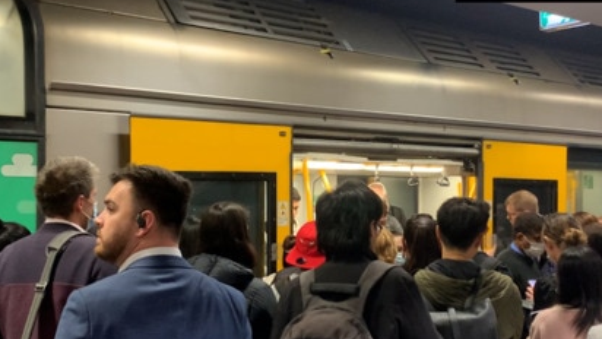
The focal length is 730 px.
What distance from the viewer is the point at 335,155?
4.76 m

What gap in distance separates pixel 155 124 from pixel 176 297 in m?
2.30

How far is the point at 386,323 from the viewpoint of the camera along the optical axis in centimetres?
194

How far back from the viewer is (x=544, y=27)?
15.9 ft

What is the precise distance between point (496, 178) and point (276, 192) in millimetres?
1917

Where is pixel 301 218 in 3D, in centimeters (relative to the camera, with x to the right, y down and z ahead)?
(1, 37, 550)

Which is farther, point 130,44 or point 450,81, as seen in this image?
point 450,81

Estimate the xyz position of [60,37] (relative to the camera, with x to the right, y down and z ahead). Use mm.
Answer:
(-1151, -633, 3572)

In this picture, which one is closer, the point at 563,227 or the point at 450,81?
the point at 563,227

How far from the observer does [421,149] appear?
494 cm

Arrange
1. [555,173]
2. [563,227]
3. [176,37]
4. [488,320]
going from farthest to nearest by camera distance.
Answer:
[555,173]
[176,37]
[563,227]
[488,320]

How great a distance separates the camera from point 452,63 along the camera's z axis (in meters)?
5.42

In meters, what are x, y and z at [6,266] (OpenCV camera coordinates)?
(-0.82, 0.27, 2.06)

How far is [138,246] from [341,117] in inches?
120

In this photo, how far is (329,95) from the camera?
4.51 m

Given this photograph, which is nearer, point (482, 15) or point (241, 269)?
point (241, 269)

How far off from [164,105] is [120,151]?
0.34 meters

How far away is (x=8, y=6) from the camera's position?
361 cm

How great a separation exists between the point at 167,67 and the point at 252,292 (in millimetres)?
1918

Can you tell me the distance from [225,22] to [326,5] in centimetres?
114

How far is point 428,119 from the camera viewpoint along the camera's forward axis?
4.99 m

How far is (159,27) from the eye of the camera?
4.02 meters

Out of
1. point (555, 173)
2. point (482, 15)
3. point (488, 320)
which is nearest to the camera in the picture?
point (488, 320)
